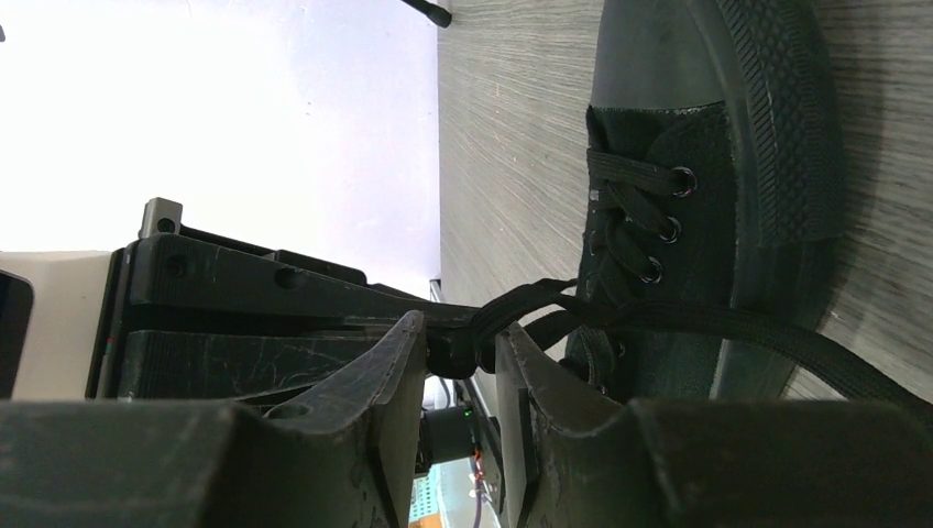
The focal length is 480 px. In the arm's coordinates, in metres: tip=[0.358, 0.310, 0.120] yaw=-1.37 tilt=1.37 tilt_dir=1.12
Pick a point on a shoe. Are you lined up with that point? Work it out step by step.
Shoe: pixel (717, 215)
Spot straight below the gripper: (596, 307)
Offset right in the image ≈ 0.025 m
Offset up in the image ≈ 0.035 m
Image right, in the arm's axes = (cos(yaw), sin(yaw)) = (cos(-1.37), sin(-1.37)) = (0.199, -0.980)
Image up, in the arm's axes = (-sin(yaw), cos(yaw)) = (0.980, 0.199)
Move = offset right × image right + offset up × image up = 0.025 × (0.199, -0.980) + 0.035 × (0.980, 0.199) = (0.039, -0.018) m
Goal = tip + move = (0.358, 0.310) + (0.039, -0.018) = (0.397, 0.292) m
Distance to move = √(0.039² + (-0.018)²) = 0.043 m
Lined up (within 0.02 m)? 0.043 ≥ 0.02, so no
